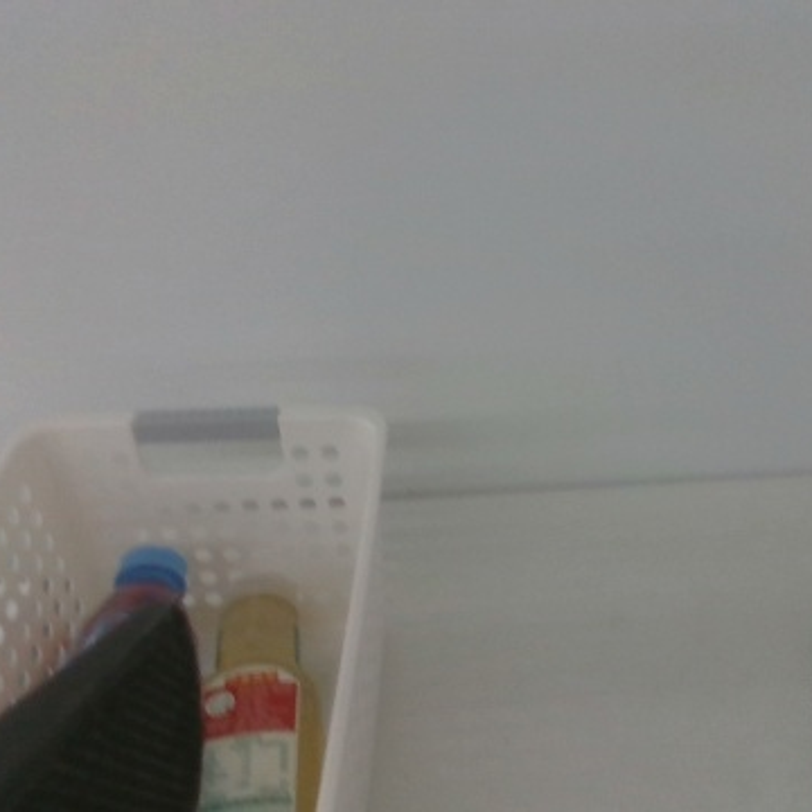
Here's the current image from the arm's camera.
Q1. left/right + up/down from the gripper's centerline to the bottle near column 258, row 698
[m] A rough figure will do. Digits only. Count right and up as positive.
A1. -0.10, -0.23

Q2. How much more forward travel do the fingers need to be level with the bottle near column 258, row 698 (m)? A rough figure will do. Digits only.
A2. 0.29

